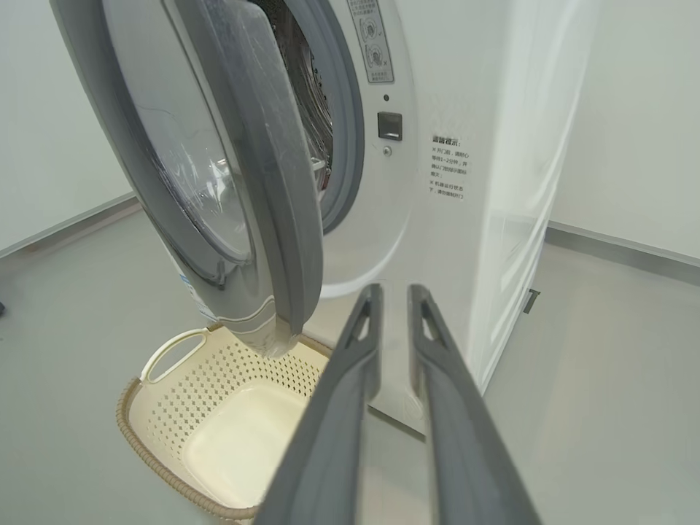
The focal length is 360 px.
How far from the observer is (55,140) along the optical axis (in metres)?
0.984

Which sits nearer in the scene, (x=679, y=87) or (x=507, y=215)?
(x=507, y=215)

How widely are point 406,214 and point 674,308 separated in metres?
0.710

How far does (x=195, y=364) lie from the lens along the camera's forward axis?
0.553m

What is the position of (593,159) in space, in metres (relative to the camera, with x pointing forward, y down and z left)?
(0.714, -0.218, -0.508)

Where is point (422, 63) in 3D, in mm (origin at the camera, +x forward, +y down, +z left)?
(256, -140, -51)

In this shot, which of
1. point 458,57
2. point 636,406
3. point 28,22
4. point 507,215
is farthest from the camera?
point 28,22

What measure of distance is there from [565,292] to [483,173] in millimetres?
616

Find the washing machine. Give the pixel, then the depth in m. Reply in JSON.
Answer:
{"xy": [440, 240], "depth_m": 0.311}

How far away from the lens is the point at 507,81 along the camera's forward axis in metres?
0.231

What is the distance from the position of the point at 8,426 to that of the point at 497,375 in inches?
33.14

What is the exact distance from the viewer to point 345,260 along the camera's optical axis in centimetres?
41.2

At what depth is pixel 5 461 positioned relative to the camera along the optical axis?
55.1cm

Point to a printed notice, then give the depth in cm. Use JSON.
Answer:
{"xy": [450, 168], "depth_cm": 27.6}

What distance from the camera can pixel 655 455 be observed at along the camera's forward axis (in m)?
0.432

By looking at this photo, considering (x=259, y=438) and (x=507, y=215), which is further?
(x=259, y=438)

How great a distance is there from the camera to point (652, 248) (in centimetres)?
70.6

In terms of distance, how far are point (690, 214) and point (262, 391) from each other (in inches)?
34.89

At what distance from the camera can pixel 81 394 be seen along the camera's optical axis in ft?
2.160
